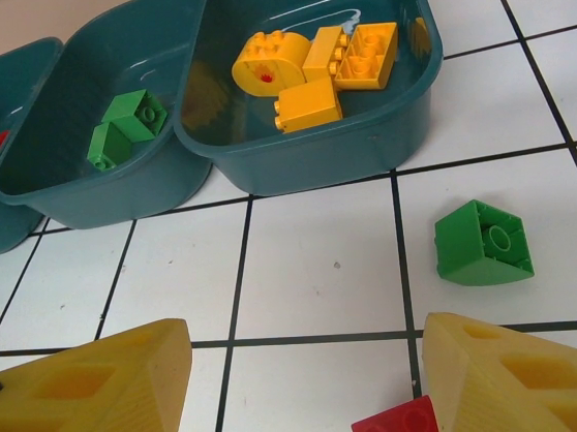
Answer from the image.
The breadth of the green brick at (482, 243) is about 43 millimeters.
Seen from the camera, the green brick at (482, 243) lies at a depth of 183 millimeters.
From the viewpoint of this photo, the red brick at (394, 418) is 148 millimeters away.
